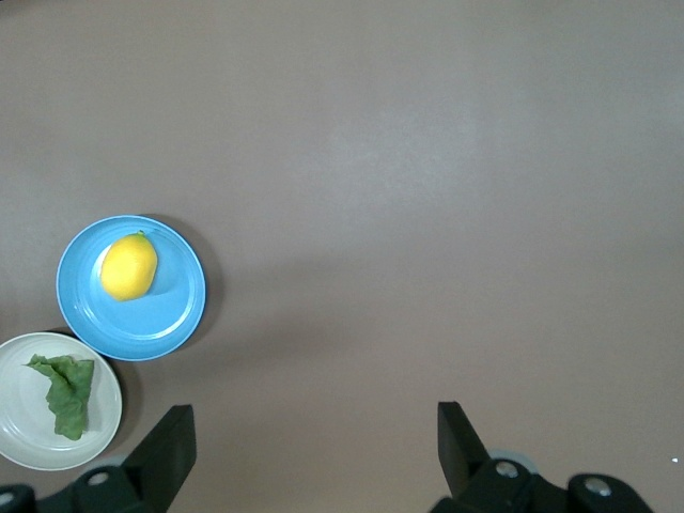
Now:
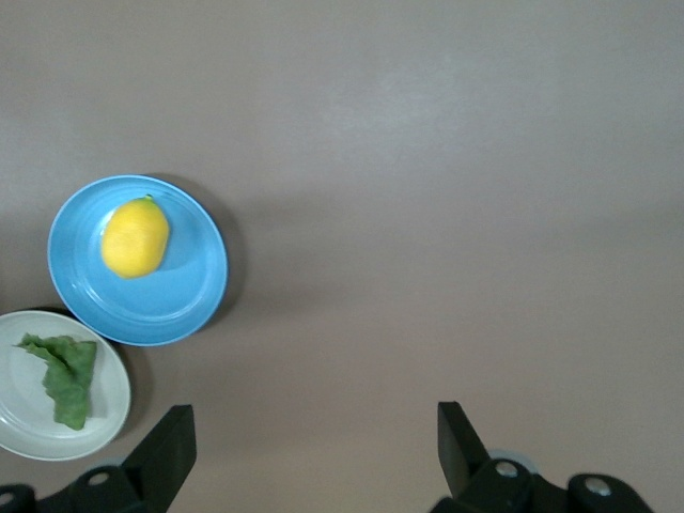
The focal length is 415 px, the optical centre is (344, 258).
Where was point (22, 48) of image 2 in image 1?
[45, 120]
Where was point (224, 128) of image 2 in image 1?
[204, 176]
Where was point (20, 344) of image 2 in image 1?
[29, 364]
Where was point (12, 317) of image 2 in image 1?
[23, 339]
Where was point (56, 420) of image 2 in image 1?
[56, 432]
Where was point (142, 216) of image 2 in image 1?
[134, 247]
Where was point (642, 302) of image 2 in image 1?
[569, 312]
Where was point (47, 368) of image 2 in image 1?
[51, 383]
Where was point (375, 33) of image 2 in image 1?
[324, 98]
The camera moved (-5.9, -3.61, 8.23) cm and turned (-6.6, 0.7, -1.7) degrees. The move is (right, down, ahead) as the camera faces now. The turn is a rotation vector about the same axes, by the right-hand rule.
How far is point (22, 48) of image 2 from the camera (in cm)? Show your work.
Same point in image 1: (45, 120)
Lens distortion: small
With the camera's turn undone = (45, 120) rotated by (6.6, -0.7, 1.7) degrees = (28, 53)
Disparity in x = 28 − 22 = 6 px, too small to triangulate
Depth ≈ 42.9 cm
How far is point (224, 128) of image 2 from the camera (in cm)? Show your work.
Same point in image 1: (204, 176)
Lens distortion: small
With the camera's turn undone = (204, 176) rotated by (6.6, -0.7, 1.7) degrees = (197, 120)
Disparity in x = 197 − 224 = -27 px
Pixels from centre = 197 − 344 = -147 px
Depth = (focal length × move right − pixels from centre × move ahead) / disparity = (415 × (-5.9) − (-147) × 8.23) / (-27) = (-2448.5 − (-1209.81)) / (-27) = -1238.69 / (-27) = 45.9 cm
